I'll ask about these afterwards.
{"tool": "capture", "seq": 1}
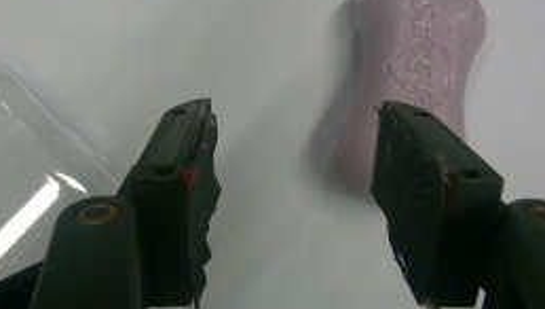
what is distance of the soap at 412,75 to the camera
Roughly 17 cm.
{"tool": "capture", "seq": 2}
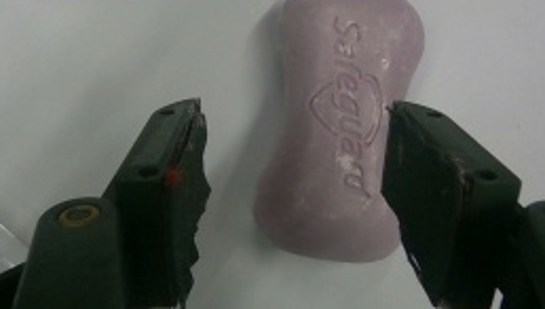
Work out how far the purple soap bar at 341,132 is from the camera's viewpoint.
Roughly 14 cm.
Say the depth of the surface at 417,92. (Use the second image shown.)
Roughly 18 cm.
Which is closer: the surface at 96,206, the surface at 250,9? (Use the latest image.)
The surface at 96,206.
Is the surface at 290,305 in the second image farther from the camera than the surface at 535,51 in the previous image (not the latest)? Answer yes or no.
No.
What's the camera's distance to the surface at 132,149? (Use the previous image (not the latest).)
Roughly 19 cm.
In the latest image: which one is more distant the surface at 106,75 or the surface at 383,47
The surface at 106,75.
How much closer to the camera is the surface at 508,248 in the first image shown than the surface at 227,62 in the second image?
10 cm.
